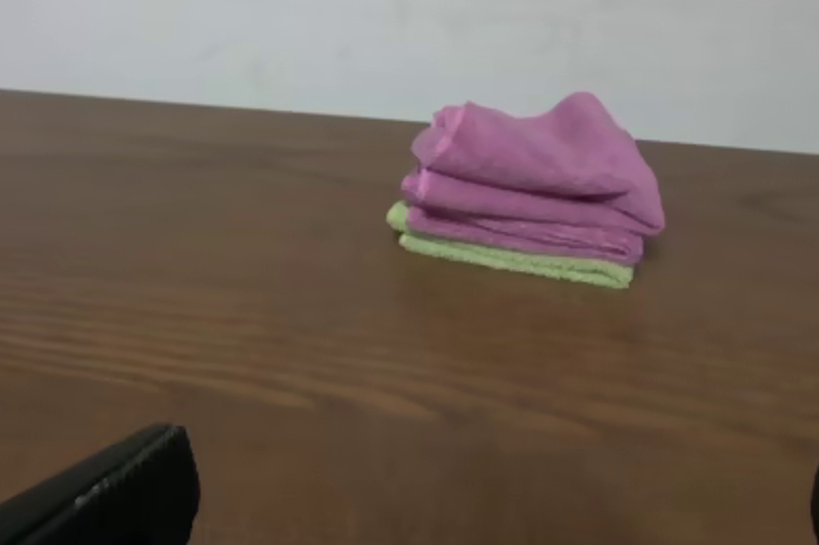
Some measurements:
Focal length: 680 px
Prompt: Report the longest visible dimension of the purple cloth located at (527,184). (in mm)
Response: 147 millimeters

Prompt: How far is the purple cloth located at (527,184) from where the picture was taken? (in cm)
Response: 40.6 centimeters

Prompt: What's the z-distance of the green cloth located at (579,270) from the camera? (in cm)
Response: 41.8 centimeters

